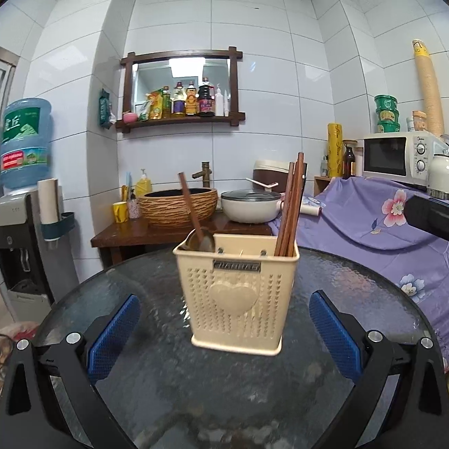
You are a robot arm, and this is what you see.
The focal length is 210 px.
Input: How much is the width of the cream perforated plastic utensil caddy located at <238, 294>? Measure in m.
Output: I'd put it at 0.132 m.
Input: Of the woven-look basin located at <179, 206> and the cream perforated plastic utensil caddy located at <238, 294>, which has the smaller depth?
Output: The closer one is the cream perforated plastic utensil caddy.
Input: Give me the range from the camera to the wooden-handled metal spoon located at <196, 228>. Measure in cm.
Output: Close to 26.9 cm.
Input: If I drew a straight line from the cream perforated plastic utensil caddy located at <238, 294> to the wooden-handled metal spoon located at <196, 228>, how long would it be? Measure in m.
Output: Straight line: 0.097 m.
